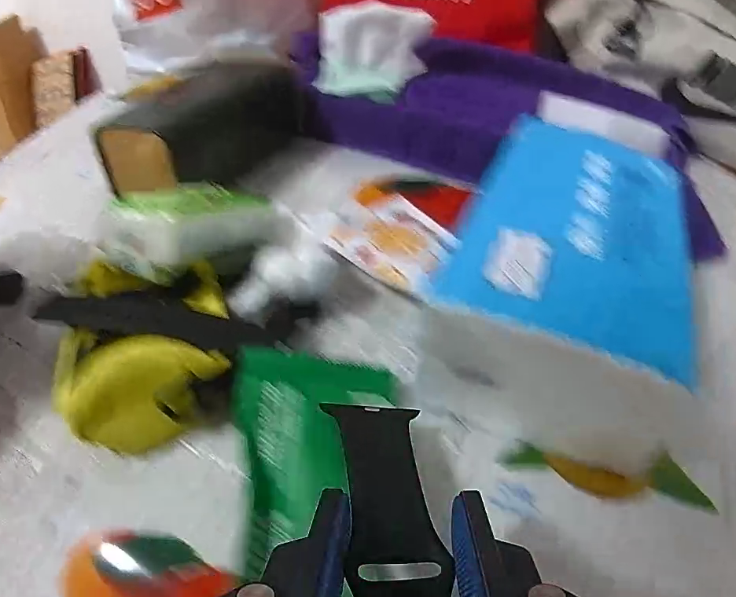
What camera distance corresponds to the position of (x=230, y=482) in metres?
0.154

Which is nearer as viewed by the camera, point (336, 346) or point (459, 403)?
point (459, 403)

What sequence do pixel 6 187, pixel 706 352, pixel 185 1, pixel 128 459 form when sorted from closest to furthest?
pixel 128 459 < pixel 706 352 < pixel 6 187 < pixel 185 1

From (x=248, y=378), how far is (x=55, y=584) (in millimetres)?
107

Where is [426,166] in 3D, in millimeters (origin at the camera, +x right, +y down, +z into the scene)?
(36, -84, 298)

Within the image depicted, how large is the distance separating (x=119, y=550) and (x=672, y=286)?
0.686 ft

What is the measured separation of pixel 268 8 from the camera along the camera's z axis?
1.488ft

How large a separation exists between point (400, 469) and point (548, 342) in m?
0.055

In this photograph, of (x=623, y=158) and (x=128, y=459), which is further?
(x=623, y=158)

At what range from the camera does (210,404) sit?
177mm

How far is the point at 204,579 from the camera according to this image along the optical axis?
129 millimetres

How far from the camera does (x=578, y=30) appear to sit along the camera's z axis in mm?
392

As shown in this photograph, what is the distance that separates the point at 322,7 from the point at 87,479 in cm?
51.6

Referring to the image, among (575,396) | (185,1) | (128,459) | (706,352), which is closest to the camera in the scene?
(575,396)

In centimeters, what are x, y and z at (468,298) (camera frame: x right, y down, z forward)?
(2.9, 0.0, 13.7)

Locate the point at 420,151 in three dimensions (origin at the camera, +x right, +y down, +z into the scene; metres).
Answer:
(0.031, -0.094, 0.294)

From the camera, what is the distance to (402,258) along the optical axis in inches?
8.91

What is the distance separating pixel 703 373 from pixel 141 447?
0.240 m

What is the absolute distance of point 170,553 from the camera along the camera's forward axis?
0.135m

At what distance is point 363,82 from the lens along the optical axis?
39.1 centimetres

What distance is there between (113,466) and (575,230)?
189 mm

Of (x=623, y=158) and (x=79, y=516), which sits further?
(x=623, y=158)

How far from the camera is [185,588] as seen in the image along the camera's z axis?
0.413ft
